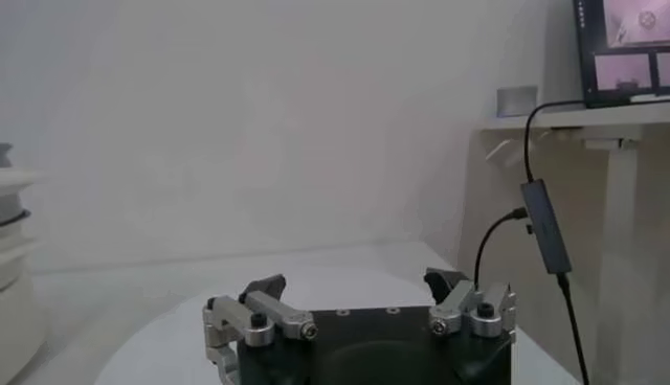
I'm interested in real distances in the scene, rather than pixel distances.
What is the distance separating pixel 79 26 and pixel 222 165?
304mm

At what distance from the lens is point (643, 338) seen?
0.516m

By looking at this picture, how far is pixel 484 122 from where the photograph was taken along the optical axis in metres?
0.613

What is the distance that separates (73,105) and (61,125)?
0.130 feet

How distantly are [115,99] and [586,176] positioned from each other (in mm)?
775

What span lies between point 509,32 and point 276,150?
18.80 inches

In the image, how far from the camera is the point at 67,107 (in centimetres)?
55.9

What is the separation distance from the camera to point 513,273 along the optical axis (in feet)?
2.225

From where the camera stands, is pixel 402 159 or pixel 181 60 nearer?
pixel 181 60

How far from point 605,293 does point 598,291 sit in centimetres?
2.4

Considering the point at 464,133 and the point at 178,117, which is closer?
the point at 178,117

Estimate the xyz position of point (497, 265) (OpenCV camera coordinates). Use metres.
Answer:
(0.322, 0.133, 0.691)

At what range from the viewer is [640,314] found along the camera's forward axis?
0.508 metres

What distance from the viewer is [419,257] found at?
23.06 inches

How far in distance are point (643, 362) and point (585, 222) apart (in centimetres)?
22.3

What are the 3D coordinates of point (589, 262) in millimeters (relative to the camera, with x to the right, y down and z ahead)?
(410, 102, 556)

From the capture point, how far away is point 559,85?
659mm

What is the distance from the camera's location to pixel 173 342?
33.9cm

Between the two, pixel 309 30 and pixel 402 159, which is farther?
pixel 402 159

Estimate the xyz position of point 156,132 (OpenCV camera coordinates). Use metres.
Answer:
(-0.309, -0.114, 0.584)

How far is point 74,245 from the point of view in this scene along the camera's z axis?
1.982 ft
